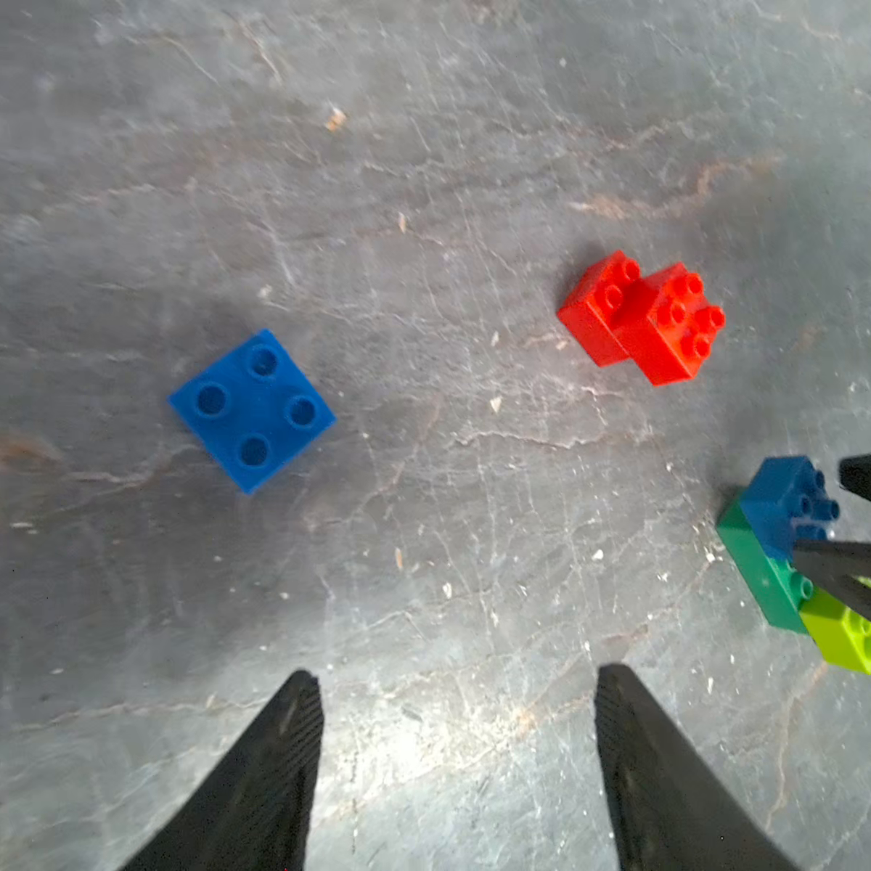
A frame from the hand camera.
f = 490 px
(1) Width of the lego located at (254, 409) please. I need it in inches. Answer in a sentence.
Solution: From the image, the width of the lego located at (254, 409) is estimated at 1.2 inches.
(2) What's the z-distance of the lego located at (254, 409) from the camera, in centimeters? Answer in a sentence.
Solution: The z-distance from the camera to the lego located at (254, 409) is 13.3 centimeters.
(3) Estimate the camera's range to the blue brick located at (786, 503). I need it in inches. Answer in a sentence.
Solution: The blue brick located at (786, 503) has a depth from the camera of 8.4 inches.
